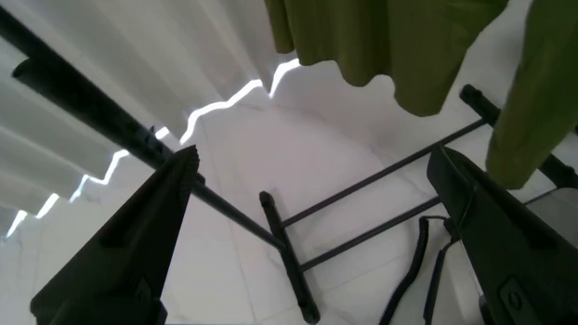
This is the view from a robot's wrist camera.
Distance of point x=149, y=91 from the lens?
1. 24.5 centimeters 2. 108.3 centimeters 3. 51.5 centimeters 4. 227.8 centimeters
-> 2
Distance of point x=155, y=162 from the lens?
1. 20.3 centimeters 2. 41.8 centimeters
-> 2
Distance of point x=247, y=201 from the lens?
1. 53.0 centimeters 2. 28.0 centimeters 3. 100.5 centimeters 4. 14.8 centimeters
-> 3
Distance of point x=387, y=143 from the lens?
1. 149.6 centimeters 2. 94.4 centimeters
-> 2
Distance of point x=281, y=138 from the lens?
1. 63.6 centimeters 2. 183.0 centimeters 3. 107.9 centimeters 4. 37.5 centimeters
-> 3
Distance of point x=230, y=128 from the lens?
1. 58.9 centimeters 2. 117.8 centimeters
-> 2
